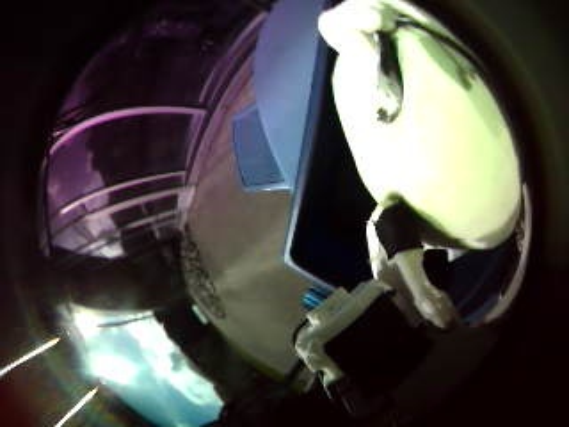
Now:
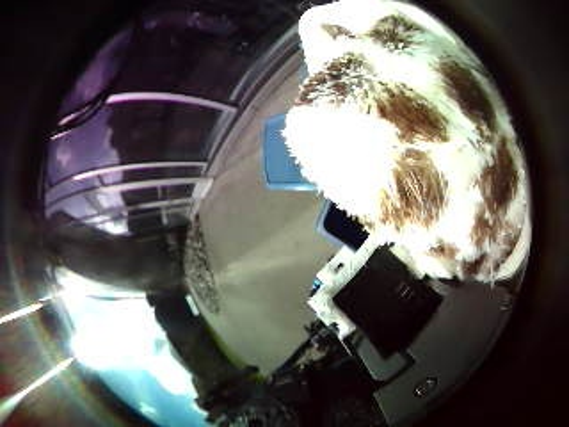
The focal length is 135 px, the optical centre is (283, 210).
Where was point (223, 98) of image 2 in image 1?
[192, 102]
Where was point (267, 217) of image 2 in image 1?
[254, 219]
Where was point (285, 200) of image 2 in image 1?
[269, 199]
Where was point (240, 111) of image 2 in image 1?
[211, 112]
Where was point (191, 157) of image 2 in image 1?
[170, 168]
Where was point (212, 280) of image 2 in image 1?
[213, 287]
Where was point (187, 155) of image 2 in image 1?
[167, 166]
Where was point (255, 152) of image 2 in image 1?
[231, 153]
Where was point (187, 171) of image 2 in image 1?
[169, 183]
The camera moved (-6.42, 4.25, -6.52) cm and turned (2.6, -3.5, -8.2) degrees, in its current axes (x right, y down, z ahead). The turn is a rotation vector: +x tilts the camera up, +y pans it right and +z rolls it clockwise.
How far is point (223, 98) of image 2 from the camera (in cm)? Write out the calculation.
Same point in image 1: (192, 102)
Lens distortion: too large to triangulate
Depth ≈ 117.3 cm
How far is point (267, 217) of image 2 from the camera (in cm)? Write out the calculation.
Same point in image 1: (254, 219)
Lens distortion: small
Without the rotation = (254, 219) rotated by (-2.6, 3.5, 8.2) degrees = (261, 221)
Disparity in x = 261 − 267 = -6 px, too small to triangulate
Depth ≈ 163.1 cm
